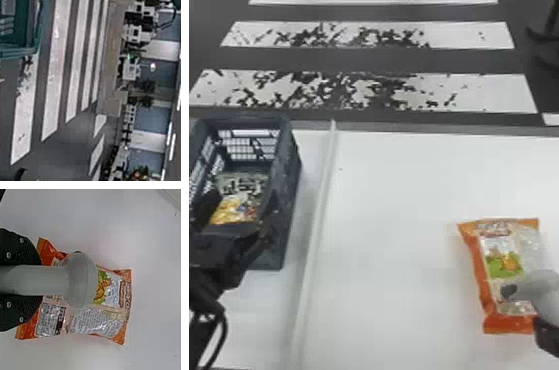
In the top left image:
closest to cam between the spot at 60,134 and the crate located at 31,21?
the crate located at 31,21
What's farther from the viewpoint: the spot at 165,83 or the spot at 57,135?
the spot at 165,83
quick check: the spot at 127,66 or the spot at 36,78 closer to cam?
the spot at 36,78
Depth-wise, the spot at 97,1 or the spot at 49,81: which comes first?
the spot at 49,81
